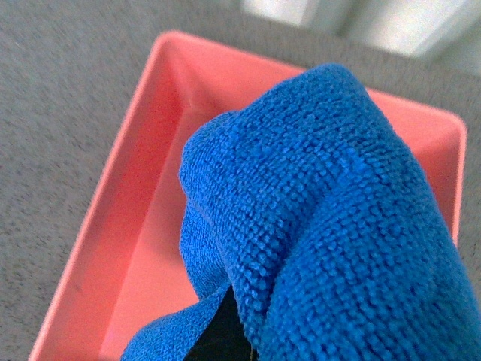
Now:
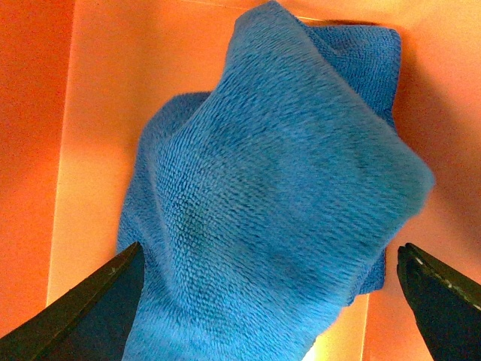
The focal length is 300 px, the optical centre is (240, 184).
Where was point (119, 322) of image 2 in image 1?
on the gripper
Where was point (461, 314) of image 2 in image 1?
on the gripper
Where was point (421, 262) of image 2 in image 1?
on the gripper
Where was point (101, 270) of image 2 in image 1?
on the gripper
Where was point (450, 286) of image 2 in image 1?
on the gripper
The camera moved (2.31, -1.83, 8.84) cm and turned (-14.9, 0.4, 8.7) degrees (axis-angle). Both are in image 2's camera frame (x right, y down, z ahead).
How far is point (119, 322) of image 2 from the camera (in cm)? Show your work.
Same point in image 1: it moves with the camera, so can't triangulate
Depth by eye: about 8.3 cm
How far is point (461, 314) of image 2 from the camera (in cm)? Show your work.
Same point in image 1: it moves with the camera, so can't triangulate
Depth by eye: about 7.4 cm
